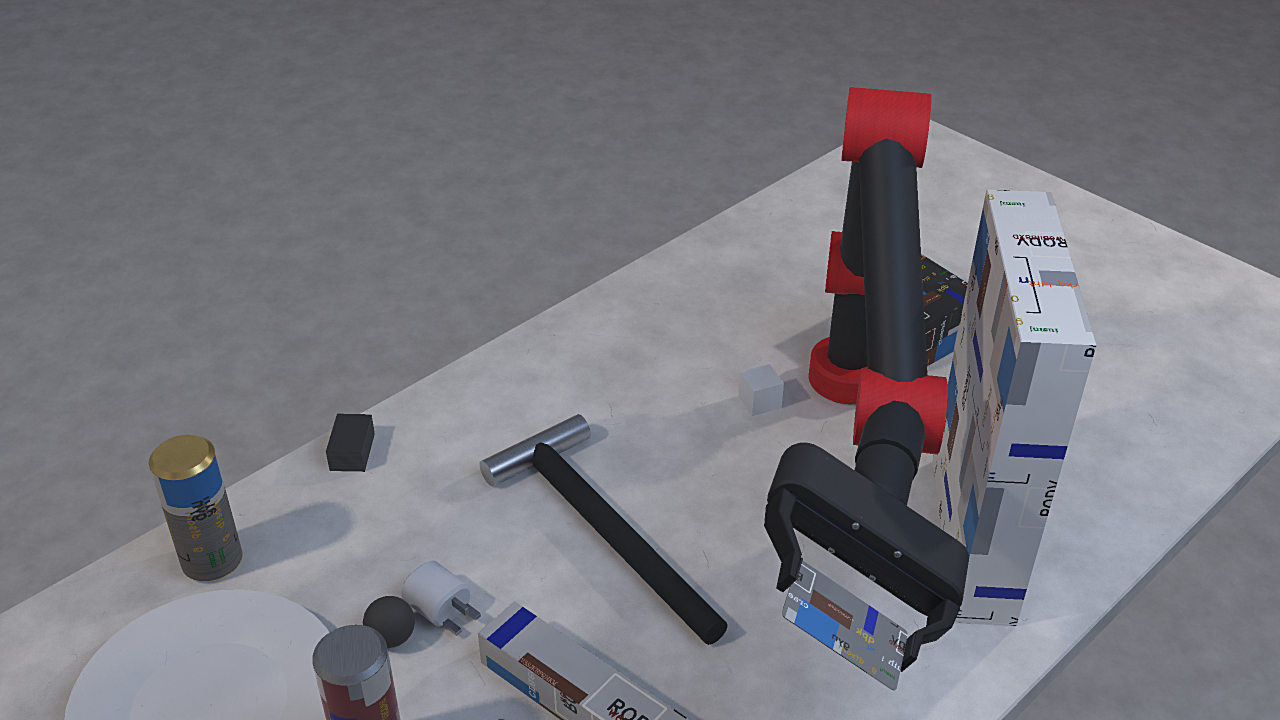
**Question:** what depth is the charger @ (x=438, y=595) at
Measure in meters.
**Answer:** 1.1

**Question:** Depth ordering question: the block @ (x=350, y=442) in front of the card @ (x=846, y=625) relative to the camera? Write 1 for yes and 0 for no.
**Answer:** 0

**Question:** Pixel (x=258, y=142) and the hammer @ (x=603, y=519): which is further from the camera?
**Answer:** pixel (x=258, y=142)

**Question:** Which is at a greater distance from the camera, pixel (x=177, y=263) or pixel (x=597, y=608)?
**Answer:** pixel (x=177, y=263)

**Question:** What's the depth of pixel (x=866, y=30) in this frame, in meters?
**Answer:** 3.9

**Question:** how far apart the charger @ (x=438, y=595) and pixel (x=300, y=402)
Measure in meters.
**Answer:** 1.6

